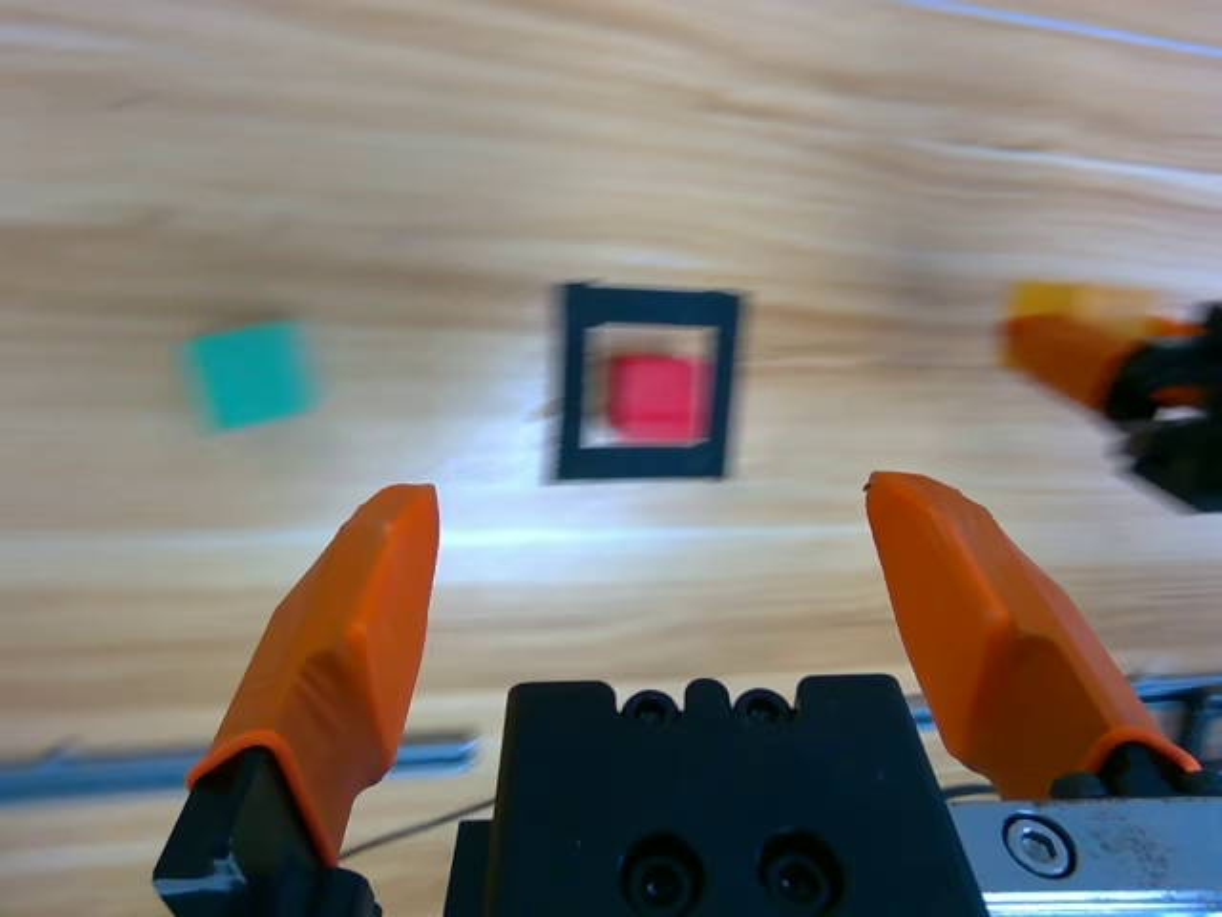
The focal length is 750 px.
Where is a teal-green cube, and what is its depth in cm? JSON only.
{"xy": [252, 373], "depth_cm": 31.4}
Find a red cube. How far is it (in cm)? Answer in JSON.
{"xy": [655, 392], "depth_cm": 35.9}
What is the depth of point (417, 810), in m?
0.418
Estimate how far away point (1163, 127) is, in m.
0.428
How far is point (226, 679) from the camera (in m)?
0.379
